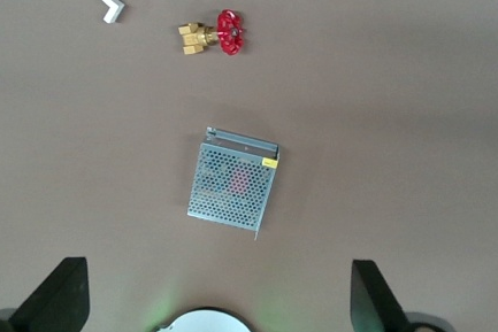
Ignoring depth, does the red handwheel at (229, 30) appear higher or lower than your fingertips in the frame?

higher

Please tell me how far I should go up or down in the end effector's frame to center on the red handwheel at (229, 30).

up: 0.127 m

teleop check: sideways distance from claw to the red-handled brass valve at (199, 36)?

left: 0.047 m

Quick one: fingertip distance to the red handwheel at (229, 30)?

~0.374 m

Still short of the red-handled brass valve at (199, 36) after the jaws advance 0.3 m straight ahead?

yes

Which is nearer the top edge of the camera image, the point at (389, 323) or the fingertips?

the fingertips

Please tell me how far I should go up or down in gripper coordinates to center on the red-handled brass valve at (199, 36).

up: 0.123 m

